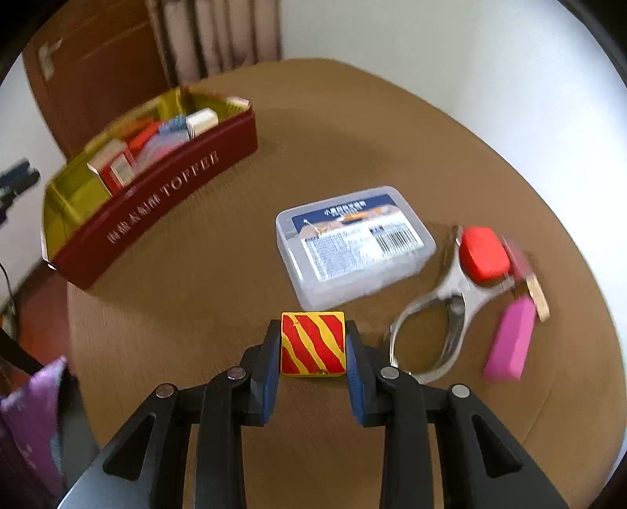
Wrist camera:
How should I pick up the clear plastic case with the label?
Grip it gently by its sides.
camera to pixel (288, 444) distance pls
In centimeters, please.
The distance from the camera to pixel (288, 444) is 11.3 cm.
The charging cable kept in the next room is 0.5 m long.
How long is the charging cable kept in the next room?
0.5 m
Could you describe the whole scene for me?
A black two-fingered gripper holds a small red and yellow striped block over a round brown table. On the table are a clear plastic case with a label, a metal tool with a looped shape, some red and pink pieces, and a dark red box with small items inside. A pale wall, a curtain and a brown wooden door are visible in the background.
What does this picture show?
It shows a robot gripper pinching a striped block above a brown table with a few small objects on it.
Camera distance of pixel (227, 85)? In centimeters, please.
Pixel (227, 85) appears at a camera distance of 32.6 cm.
